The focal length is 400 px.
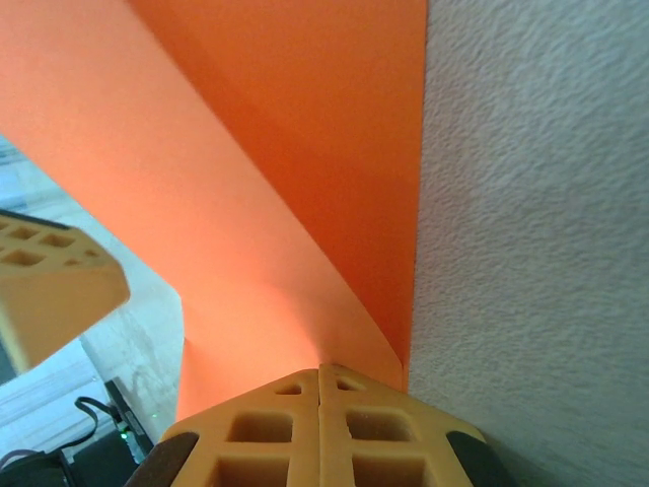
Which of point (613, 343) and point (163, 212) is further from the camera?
point (163, 212)

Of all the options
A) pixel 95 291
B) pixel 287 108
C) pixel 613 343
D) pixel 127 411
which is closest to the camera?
pixel 613 343

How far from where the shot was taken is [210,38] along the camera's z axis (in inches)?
2.56

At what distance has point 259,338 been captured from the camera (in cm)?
10.8

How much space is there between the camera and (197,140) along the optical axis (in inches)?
3.22

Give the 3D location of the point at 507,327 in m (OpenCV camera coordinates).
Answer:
(0.023, 0.011, 0.050)

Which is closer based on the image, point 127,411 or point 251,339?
point 251,339

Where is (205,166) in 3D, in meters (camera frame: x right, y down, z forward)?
(-0.025, -0.016, 0.085)

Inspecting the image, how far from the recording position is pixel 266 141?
6.8cm

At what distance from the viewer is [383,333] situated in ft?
0.22

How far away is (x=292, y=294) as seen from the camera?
0.09 meters

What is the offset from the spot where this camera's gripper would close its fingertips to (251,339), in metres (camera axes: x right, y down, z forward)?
(-0.020, -0.006, 0.018)

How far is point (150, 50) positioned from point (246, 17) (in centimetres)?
2.7

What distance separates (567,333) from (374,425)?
0.04 metres

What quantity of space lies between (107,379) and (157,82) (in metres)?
0.62

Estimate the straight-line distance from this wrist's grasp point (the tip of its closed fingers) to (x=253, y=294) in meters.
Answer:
0.03

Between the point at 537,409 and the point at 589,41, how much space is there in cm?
4.3

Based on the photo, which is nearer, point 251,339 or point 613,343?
point 613,343

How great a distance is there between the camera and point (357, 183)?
59 mm

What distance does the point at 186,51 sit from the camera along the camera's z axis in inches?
2.76

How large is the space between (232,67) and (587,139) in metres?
0.05

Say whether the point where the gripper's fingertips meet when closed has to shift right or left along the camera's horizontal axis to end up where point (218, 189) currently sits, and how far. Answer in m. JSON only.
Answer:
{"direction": "left", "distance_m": 0.023}

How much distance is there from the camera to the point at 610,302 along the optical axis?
4.0 centimetres

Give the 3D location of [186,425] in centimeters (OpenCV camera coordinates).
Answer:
(-2.3, 3.1, 6.6)

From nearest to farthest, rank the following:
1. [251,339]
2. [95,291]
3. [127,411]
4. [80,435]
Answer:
[251,339] → [95,291] → [80,435] → [127,411]

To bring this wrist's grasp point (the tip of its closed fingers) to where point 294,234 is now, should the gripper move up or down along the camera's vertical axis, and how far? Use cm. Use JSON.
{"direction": "up", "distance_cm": 3.5}
